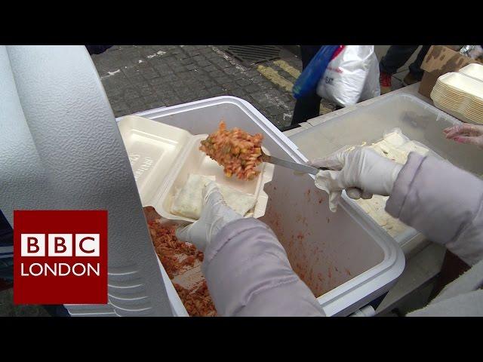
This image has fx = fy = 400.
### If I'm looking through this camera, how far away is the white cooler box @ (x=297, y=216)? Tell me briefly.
0.898 m from the camera.

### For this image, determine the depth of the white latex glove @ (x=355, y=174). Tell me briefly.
Maybe 0.742 m.

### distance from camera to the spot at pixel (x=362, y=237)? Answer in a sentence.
I'd estimate 0.735 m.

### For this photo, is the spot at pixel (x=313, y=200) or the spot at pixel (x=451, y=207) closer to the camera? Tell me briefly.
The spot at pixel (x=451, y=207).

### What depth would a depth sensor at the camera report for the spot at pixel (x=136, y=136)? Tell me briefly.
About 0.889 m.

